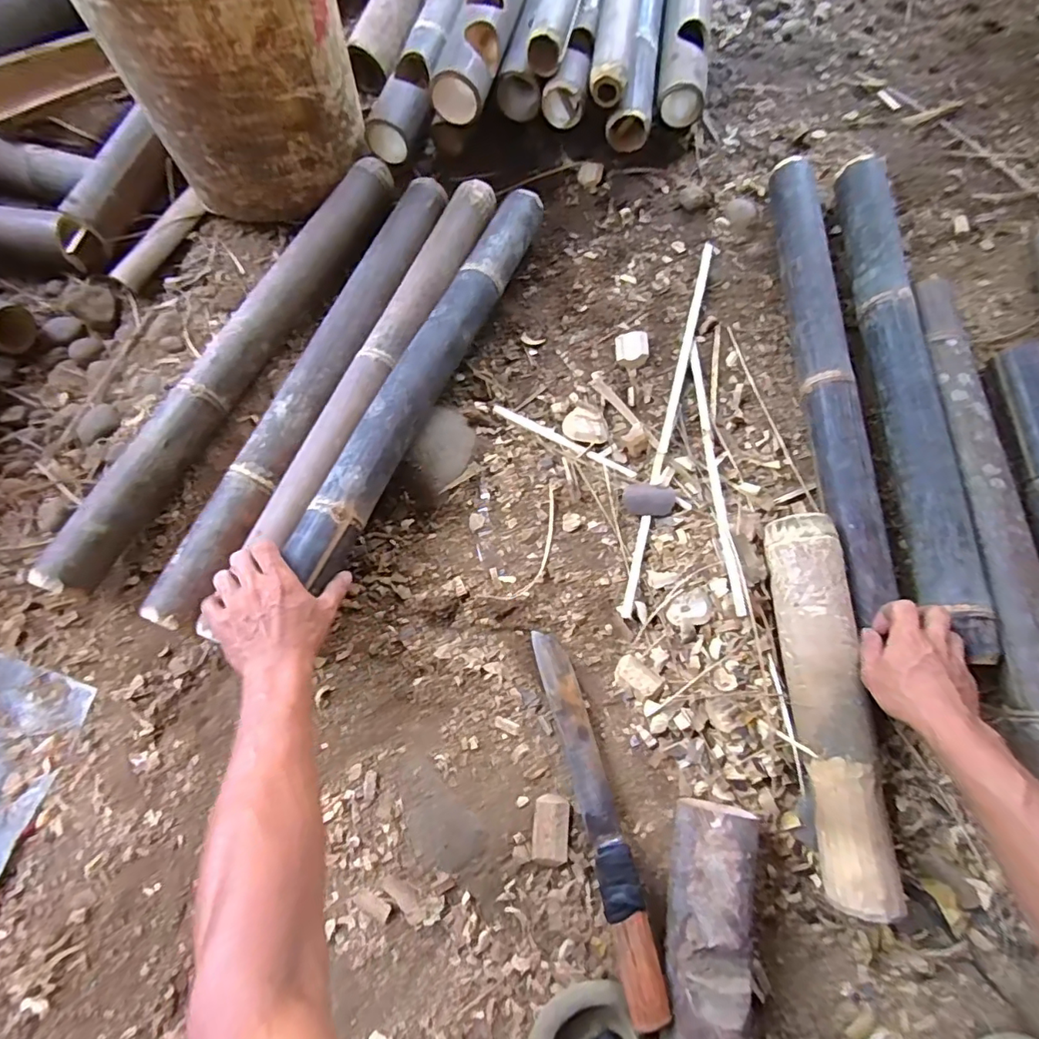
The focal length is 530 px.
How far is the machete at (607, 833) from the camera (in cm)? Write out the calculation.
Opposite edges: (552, 636), (658, 1032)
Actual size ≈ 41.1 cm
Size in the image = √((658 − 552)² + (1032 − 636)²) = 410 px
Depth = focal length × actual size / size in the image = 530 × 41.1 / 410 = 53.1 cm
